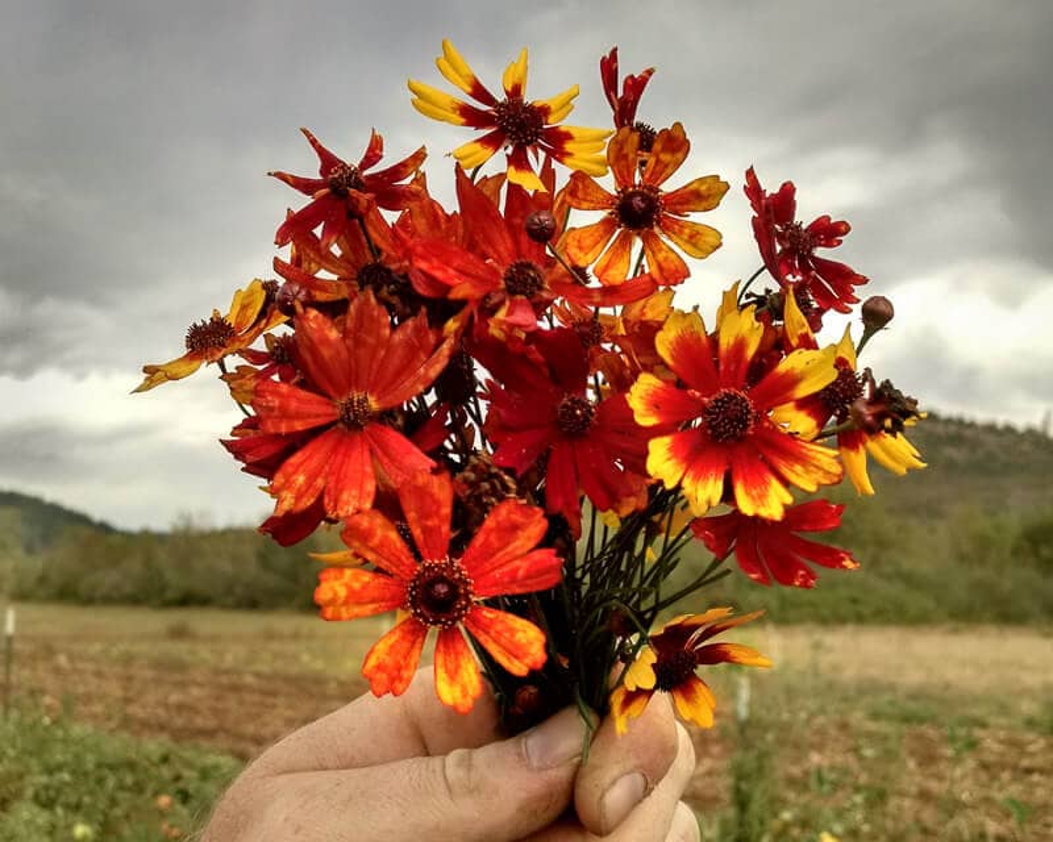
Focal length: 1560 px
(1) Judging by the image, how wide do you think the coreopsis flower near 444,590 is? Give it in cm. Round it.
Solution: Around 5 cm
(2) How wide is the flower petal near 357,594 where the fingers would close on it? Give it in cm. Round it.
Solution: Around 1 cm
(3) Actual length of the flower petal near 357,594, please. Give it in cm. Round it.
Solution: Around 2 cm
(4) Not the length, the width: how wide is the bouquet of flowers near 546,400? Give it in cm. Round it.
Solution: Around 14 cm
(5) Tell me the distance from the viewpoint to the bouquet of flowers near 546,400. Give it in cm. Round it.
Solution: Around 33 cm
